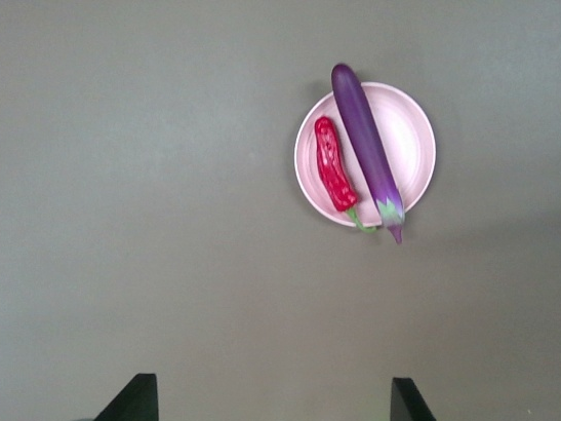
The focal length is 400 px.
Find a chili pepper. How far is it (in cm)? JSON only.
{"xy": [343, 195], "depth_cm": 56.4}
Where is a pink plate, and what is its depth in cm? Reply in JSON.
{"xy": [402, 122], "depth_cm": 56.2}
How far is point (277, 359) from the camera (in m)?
0.682
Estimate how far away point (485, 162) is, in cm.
57.6
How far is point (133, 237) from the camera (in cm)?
64.4
